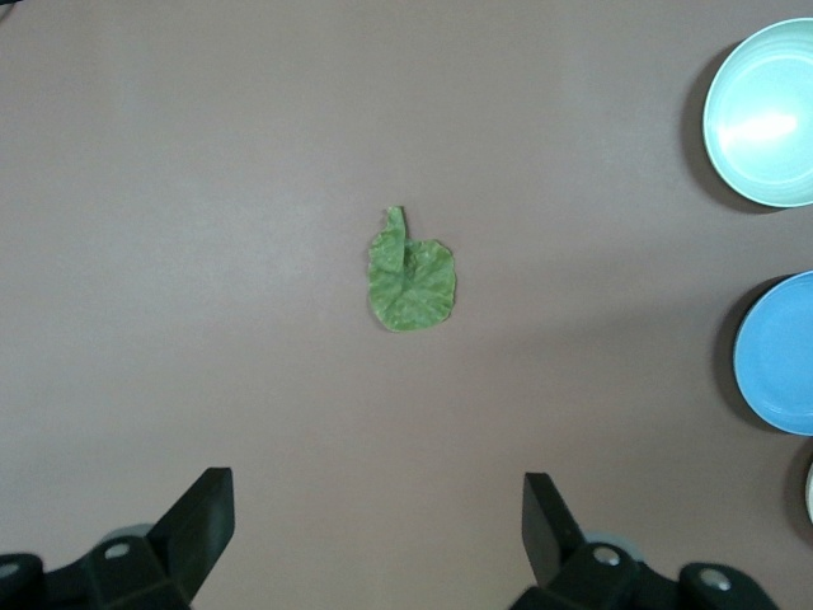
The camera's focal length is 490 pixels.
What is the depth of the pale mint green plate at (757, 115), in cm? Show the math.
Real size: about 18.1 cm
Opposite edges: (757, 32), (757, 201)
Apparent size = 201 - 32 = 169 px
Depth = focal length * real size / apparent size = 490 * 18.1 / 169 = 52.5 cm
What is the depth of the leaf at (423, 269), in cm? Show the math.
Real size: about 10.1 cm
Opposite edges: (369, 269), (454, 269)
Apparent size = 454 - 369 = 85 px
Depth = focal length * real size / apparent size = 490 * 10.1 / 85 = 58.2 cm
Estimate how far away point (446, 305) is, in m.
0.588
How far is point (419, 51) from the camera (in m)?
0.564
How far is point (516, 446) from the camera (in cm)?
60.8
